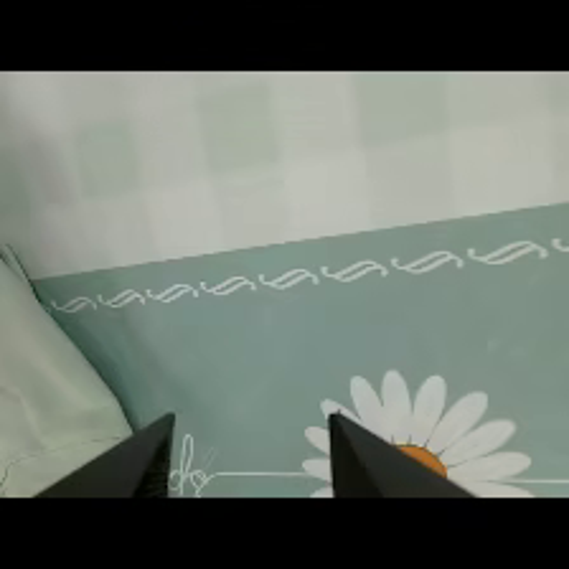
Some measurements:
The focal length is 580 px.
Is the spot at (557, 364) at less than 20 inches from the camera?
yes
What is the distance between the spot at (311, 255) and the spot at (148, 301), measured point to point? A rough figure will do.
around 4 inches
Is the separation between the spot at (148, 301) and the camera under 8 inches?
no
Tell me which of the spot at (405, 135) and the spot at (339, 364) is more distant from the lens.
the spot at (339, 364)
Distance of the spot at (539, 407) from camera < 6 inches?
no
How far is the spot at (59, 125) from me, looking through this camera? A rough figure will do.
around 13 inches
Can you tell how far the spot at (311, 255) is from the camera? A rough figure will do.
around 12 inches
